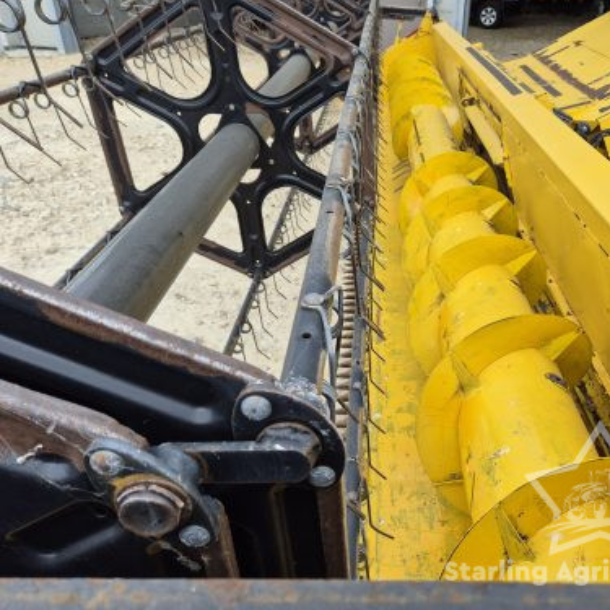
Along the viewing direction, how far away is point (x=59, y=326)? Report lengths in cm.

134.4

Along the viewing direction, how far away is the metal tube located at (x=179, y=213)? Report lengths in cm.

297.7

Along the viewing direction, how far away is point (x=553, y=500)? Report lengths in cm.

181.7

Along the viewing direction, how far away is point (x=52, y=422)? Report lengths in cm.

128.7

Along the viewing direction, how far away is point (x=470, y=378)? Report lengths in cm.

217.6

